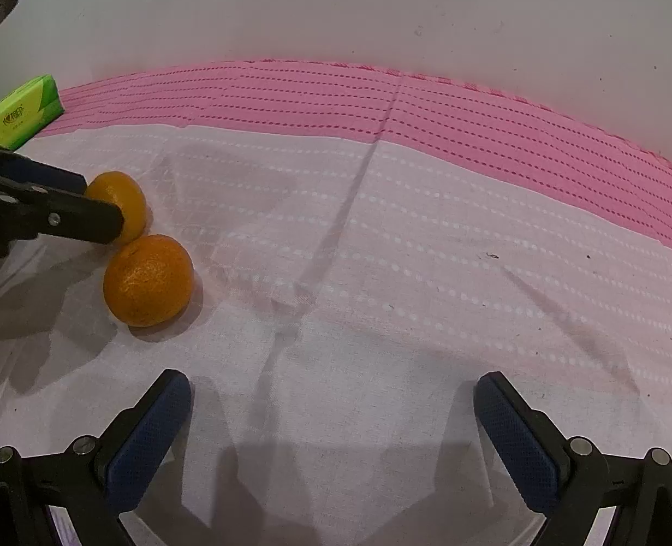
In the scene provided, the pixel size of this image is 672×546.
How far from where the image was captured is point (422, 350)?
0.127m

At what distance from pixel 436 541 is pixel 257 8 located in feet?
1.385

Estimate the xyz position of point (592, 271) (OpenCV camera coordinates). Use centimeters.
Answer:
(15.1, -0.1, 15.7)

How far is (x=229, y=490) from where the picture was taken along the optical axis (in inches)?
3.64

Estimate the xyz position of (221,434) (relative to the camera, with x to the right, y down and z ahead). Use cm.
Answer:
(-4.0, 5.7, 10.4)

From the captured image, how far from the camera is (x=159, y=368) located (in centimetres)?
11.9

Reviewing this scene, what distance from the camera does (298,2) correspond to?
9.96 inches

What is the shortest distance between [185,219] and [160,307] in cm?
6.7

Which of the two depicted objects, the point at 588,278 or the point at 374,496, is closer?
the point at 374,496

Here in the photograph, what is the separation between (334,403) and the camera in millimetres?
112

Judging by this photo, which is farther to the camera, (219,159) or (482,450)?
(219,159)

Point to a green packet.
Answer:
[17, 116]

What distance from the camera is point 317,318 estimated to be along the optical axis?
129 mm

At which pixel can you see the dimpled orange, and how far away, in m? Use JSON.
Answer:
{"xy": [148, 280], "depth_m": 0.112}

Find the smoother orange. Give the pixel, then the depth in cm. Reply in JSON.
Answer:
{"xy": [121, 198], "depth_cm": 14.3}

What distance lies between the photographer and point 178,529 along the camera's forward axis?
81 millimetres

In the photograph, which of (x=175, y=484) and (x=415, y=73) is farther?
(x=415, y=73)

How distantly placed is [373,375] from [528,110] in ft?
1.011

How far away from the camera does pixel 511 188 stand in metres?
0.196

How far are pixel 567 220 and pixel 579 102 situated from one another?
18.5cm
